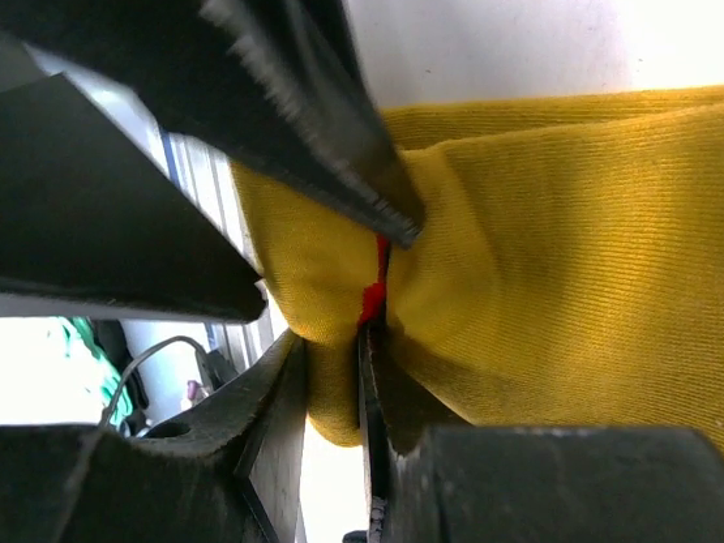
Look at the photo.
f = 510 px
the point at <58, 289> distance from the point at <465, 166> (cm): 7.8
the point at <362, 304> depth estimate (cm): 13.2
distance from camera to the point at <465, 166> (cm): 10.3
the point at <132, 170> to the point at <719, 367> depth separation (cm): 3.0
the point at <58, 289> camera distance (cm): 8.5
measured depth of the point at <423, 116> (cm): 11.3
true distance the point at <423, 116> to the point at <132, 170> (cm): 6.4
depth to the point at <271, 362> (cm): 10.9
